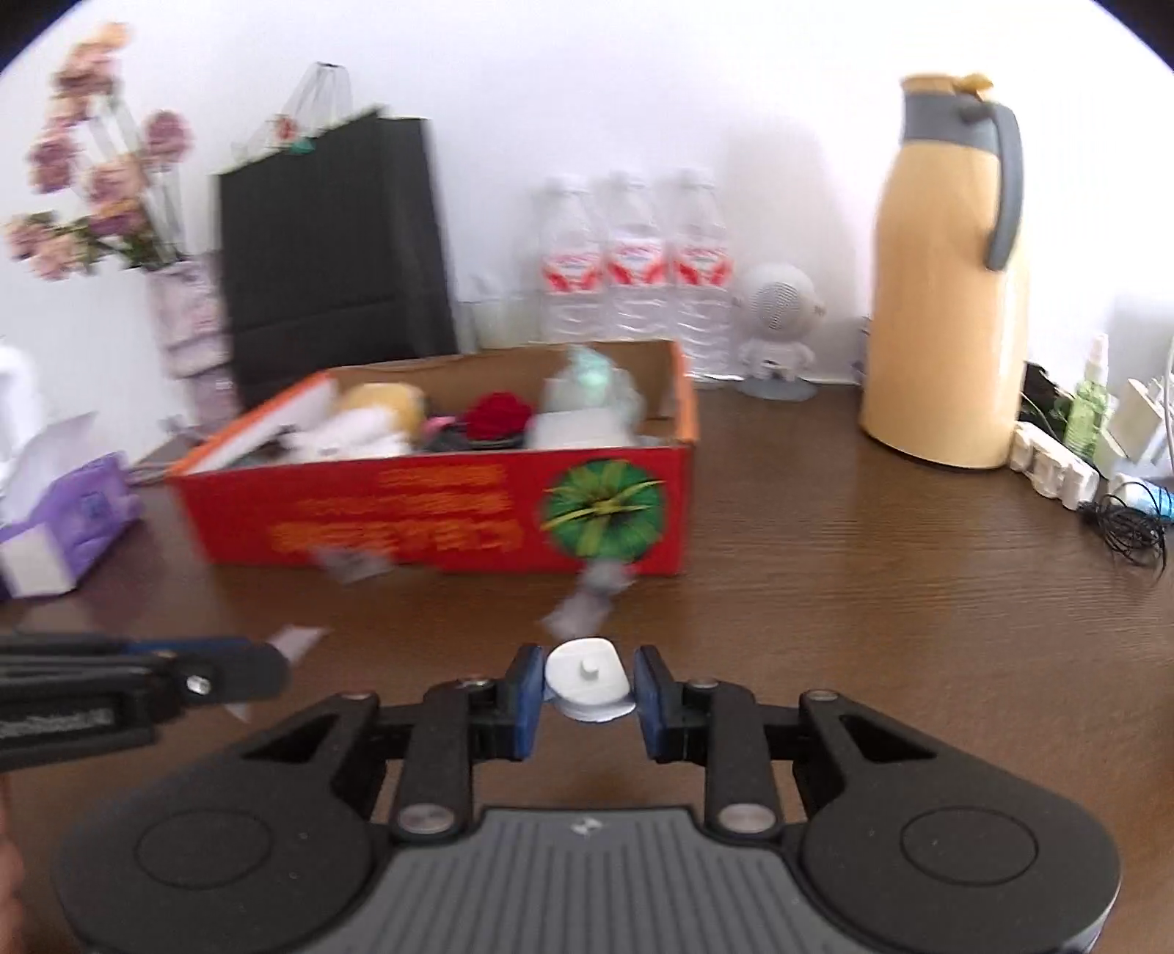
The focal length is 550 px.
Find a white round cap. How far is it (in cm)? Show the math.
Location: (588, 677)
Endpoints: (554, 694), (623, 668)
Apparent size = √((623 − 554)² + (694 − 668)²) = 74 px
Actual size ≈ 1.9 cm
Depth = focal length × actual size ÷ apparent size = 550 × 1.9 ÷ 74 = 14.1 cm
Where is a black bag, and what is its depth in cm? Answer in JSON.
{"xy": [331, 250], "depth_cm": 43.7}
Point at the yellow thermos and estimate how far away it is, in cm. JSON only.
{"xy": [947, 294], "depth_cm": 29.5}
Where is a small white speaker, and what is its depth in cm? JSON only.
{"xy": [778, 338], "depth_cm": 47.9}
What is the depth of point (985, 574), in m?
0.241
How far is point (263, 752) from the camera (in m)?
0.068
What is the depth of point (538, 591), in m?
0.264
